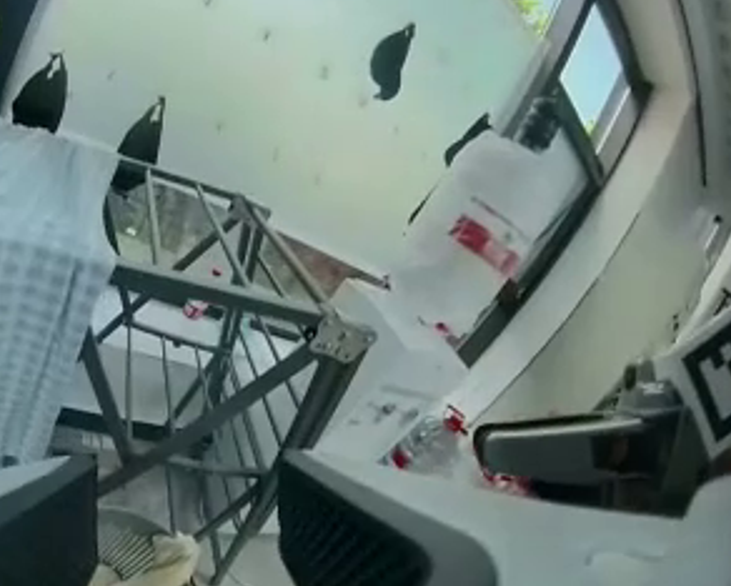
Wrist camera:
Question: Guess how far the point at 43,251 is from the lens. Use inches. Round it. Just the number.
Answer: 9

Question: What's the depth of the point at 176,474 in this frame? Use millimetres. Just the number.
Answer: 1050

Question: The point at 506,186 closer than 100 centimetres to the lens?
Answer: yep

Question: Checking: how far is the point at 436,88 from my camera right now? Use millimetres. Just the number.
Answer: 1361

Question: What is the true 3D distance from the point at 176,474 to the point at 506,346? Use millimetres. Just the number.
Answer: 1957

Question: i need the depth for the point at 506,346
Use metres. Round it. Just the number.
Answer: 2.39

